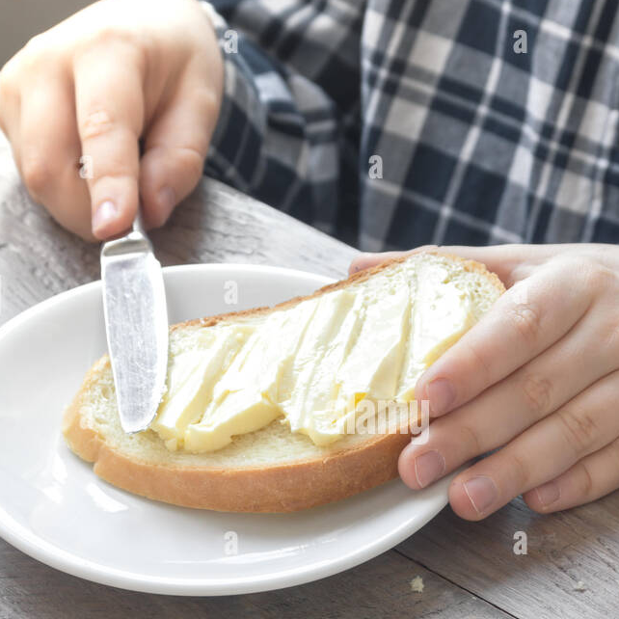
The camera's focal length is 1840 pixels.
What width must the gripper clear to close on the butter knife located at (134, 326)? Approx. 0.020m
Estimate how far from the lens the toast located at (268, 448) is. Approx. 0.557m
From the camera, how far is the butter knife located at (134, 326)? Approx. 0.600m
